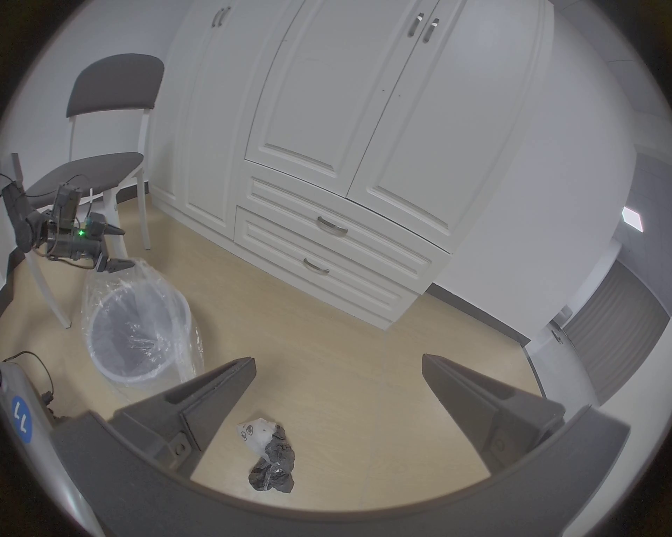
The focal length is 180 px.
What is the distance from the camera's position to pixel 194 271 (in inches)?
25.13

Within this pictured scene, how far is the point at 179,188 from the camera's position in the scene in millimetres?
690

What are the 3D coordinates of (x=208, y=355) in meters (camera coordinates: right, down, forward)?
(-0.378, 0.257, 0.435)

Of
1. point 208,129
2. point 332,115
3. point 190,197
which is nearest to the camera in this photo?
point 332,115

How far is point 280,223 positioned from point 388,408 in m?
0.754

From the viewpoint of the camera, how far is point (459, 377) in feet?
0.199

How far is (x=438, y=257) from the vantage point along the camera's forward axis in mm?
548

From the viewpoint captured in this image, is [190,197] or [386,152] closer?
[386,152]

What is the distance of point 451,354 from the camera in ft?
2.697

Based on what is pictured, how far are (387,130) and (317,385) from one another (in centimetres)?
77.7

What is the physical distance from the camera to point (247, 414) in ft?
1.189

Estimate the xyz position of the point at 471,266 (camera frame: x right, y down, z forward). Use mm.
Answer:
(910, -17, 1055)

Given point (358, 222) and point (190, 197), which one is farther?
point (190, 197)

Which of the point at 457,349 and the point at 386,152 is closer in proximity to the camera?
the point at 386,152

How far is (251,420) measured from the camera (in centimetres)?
35.4

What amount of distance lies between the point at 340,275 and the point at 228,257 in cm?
53.8

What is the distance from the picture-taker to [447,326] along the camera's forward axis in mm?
1019

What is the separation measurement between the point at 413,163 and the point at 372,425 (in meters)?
0.787

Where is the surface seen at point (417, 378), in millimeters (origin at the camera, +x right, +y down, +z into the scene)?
(333, 452, 642)

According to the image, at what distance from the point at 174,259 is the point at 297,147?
68.9 centimetres

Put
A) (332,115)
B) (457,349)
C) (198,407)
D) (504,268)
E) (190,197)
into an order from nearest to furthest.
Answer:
(198,407), (332,115), (190,197), (457,349), (504,268)

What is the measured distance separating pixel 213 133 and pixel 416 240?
33.66 inches

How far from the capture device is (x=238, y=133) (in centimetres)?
50.8
